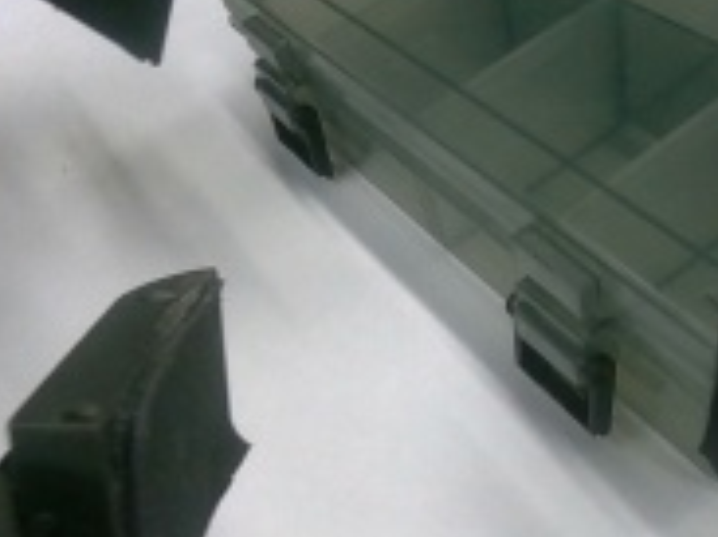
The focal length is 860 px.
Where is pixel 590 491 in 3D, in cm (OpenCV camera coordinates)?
(4.8, 4.6, 17.0)

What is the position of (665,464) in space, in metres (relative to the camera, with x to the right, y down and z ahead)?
(0.063, 0.040, 0.169)

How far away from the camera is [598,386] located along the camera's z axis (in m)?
0.163

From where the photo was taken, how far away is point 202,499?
91 millimetres

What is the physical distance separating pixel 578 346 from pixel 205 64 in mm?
210

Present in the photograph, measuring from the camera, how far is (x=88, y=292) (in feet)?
0.847

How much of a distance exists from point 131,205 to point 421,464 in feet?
0.464

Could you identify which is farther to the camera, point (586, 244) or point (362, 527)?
point (362, 527)

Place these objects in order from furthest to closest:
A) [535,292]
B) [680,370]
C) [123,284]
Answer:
[123,284], [535,292], [680,370]

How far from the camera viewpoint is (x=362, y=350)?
8.38 inches

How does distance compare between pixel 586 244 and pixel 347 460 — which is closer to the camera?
pixel 586 244

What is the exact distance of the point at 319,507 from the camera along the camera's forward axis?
0.612 ft

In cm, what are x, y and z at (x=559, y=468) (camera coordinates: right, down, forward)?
(4.3, 4.2, 17.6)

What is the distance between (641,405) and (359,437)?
65 millimetres

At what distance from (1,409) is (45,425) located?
0.183 metres

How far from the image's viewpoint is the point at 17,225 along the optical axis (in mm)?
291

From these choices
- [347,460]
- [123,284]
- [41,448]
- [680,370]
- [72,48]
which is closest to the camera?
[41,448]

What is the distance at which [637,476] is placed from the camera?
0.170 m

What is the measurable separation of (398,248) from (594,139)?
61mm

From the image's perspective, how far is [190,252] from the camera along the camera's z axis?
0.256 meters

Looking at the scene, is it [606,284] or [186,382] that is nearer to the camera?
[186,382]

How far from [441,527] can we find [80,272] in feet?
0.478

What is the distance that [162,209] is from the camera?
0.274 metres
